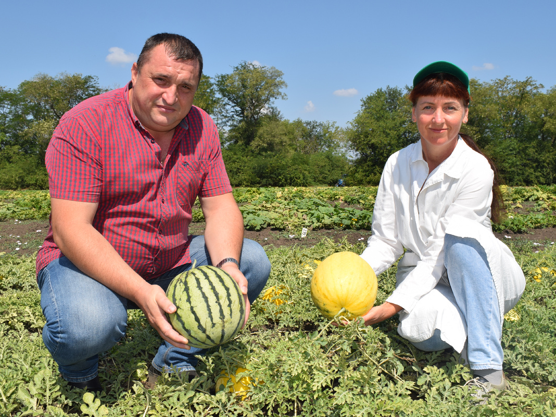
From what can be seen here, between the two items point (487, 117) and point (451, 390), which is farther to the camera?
point (487, 117)

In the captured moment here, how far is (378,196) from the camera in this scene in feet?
9.64

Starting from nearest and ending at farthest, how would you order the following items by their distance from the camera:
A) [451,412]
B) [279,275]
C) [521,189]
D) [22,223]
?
[451,412] < [279,275] < [22,223] < [521,189]

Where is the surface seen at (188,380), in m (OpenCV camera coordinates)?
(-0.57, 1.10, 2.40)

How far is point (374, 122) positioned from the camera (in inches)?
1594

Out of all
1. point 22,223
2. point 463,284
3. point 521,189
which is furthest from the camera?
point 521,189

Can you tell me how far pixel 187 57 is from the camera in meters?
2.18

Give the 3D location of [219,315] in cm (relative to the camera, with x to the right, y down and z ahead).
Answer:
(-28, 51, 182)

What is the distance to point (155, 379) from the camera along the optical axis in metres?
2.46

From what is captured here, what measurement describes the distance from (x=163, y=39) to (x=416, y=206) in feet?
6.57

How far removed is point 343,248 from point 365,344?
2.74 metres

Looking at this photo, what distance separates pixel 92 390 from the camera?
225 cm

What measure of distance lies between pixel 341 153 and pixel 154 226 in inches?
2067

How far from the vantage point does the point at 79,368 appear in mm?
2129

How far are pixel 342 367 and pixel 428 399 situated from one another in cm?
45

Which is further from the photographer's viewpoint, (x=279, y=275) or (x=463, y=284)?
(x=279, y=275)

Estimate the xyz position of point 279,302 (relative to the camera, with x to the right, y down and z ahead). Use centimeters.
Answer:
(1, 82, 333)

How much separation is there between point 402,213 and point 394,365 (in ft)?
3.47

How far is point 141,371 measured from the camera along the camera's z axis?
2276mm

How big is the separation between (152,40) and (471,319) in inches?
97.8

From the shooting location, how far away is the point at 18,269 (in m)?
4.38

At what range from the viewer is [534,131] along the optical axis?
1411 inches
